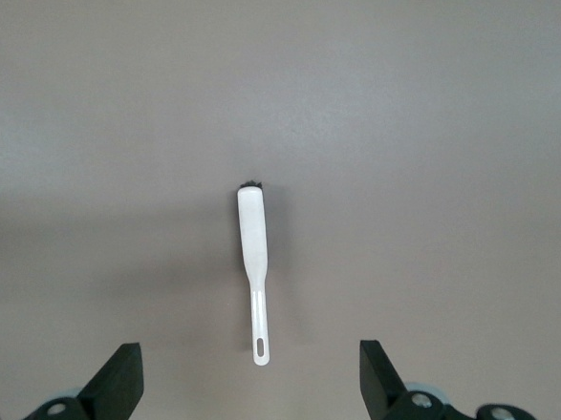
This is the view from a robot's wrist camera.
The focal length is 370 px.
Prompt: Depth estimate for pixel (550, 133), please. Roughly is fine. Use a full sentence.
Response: The camera is separated from pixel (550, 133) by 24 inches.

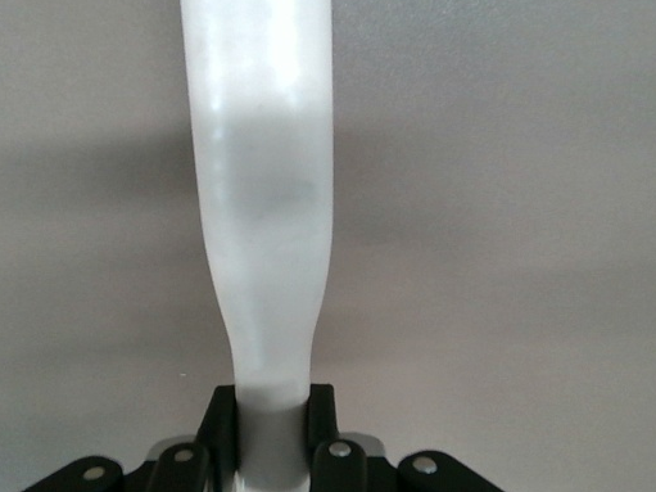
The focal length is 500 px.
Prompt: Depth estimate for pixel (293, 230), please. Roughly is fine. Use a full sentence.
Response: The camera is separated from pixel (293, 230) by 5 inches.

